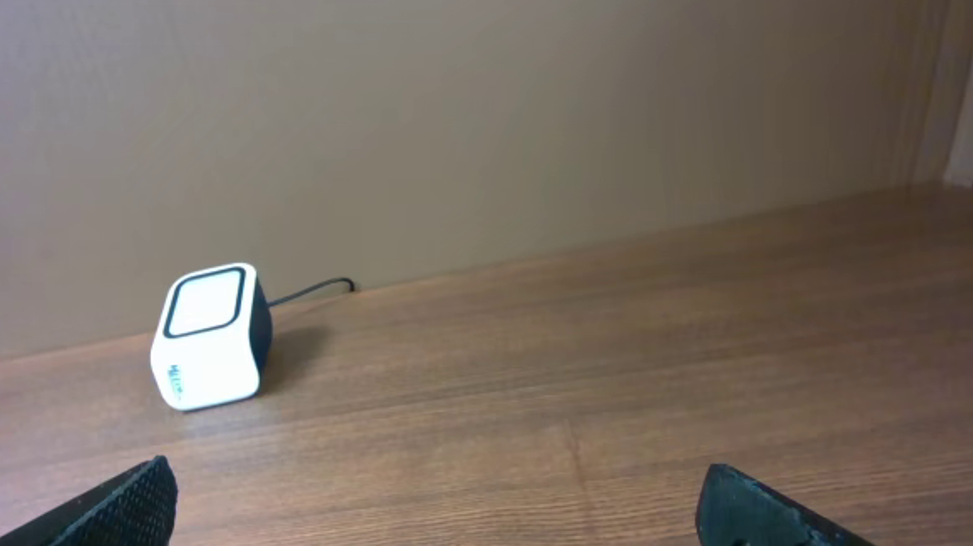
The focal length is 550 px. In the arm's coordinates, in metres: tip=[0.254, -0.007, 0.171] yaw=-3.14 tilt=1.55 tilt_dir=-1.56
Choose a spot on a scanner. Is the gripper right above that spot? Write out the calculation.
Scanner: at (210, 339)
Where the gripper would land: below the picture
Gap right in the picture ≈ -0.224 m
Gap up in the picture ≈ 0.325 m
Picture right, in the arm's axes = (cos(yaw), sin(yaw)) = (cos(-3.14), sin(-3.14)) = (-1.000, -0.002)
Picture up, in the arm's axes = (-sin(yaw), cos(yaw)) = (0.002, -1.000)
Move = gap right × picture right + gap up × picture up = -0.224 × (-1.000, -0.002) + 0.325 × (0.002, -1.000) = (0.225, -0.325) m
Goal = tip + move = (0.254, -0.007) + (0.225, -0.325) = (0.479, -0.332) m
Length of the move = √(0.225² + (-0.325)²) = 0.395 m
Lined up (within 0.02 m)? 0.395 ≥ 0.02, so no
